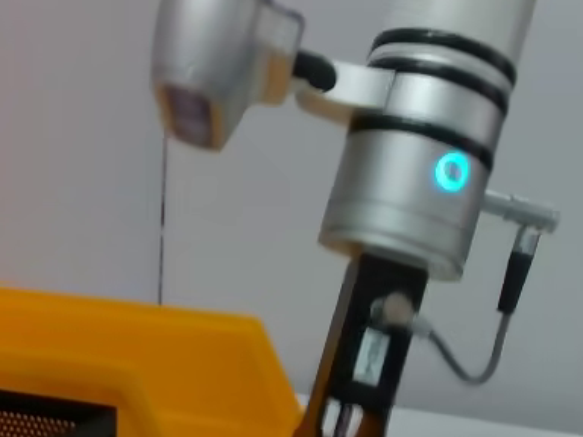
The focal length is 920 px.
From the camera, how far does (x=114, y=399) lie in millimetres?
391

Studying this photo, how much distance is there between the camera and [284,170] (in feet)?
2.786

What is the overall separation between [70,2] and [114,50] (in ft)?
0.176

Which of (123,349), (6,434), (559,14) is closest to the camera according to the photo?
(6,434)

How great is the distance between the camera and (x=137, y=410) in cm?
38.6

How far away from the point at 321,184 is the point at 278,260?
81 mm

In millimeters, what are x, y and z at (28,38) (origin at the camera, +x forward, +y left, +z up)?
(809, 223, 153)

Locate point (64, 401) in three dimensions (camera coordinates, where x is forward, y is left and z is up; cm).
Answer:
(37.6, 9.2, -7.4)

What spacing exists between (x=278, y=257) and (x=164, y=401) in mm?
337

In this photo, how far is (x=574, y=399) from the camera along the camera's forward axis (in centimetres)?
80.5

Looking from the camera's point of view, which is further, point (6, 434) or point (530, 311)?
point (530, 311)

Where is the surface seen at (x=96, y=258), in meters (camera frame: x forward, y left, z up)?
(0.848, 0.177, -0.037)

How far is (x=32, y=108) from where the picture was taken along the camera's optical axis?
81.5 centimetres

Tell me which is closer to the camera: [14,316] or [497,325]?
[14,316]

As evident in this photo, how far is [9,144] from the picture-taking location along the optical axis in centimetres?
82.9

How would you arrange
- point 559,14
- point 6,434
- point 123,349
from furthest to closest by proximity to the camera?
point 559,14
point 123,349
point 6,434

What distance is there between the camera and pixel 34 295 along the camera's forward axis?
561mm

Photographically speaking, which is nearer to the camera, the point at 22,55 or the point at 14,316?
the point at 14,316

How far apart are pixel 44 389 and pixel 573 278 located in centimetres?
53.1

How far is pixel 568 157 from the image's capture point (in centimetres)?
79.6

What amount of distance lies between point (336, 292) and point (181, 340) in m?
0.337

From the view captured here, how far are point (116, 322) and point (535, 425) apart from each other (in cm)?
43.7

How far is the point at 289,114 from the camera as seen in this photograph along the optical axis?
0.845 metres
